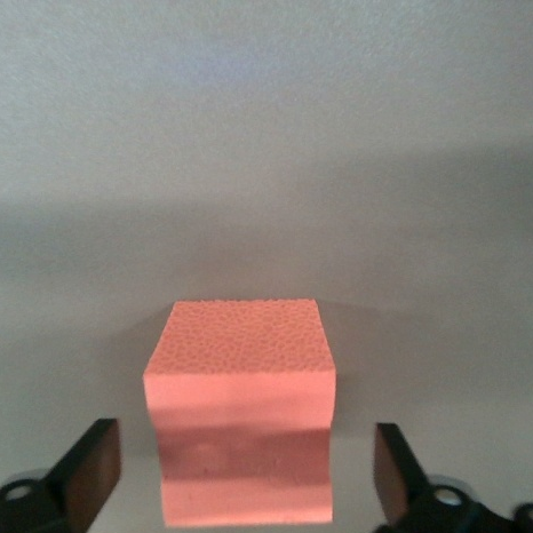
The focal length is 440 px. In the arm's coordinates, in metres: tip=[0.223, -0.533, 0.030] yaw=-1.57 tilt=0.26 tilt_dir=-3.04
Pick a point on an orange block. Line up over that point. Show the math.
Orange block: pixel (240, 406)
Spot straight below the gripper: (247, 447)
Error right in the picture ≈ 0.000 m
Error up in the picture ≈ 0.032 m
Picture right, in the arm's axes = (cos(yaw), sin(yaw)) = (cos(-1.57), sin(-1.57)) = (0.001, -1.000)
Picture up, in the arm's axes = (-sin(yaw), cos(yaw)) = (1.000, 0.001)
Move = error right * picture right + error up * picture up = 0.000 * (0.001, -1.000) + 0.032 * (1.000, 0.001) = (0.032, 0.000) m
New position = tip + move = (0.223, -0.533) + (0.032, 0.000) = (0.255, -0.533) m
Distance to move = sqrt(0.032^2 + 0.000^2) = 0.032 m
Lined up before moving (within 0.02 m)? 0.032 >= 0.02, so no
